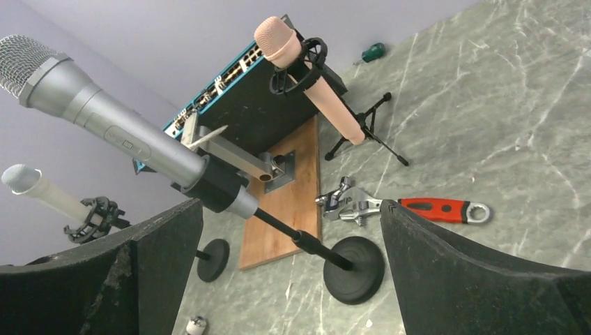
Along the gripper's pointing direction, the pink microphone seen at (276, 36) lies ahead of the fingertips by 271 mm.
Along the gripper's pointing direction, the grey microphone seen at (52, 87) lies ahead of the fingertips by 100 mm.
The grey microphone seen at (52, 87) is positioned to the gripper's left.
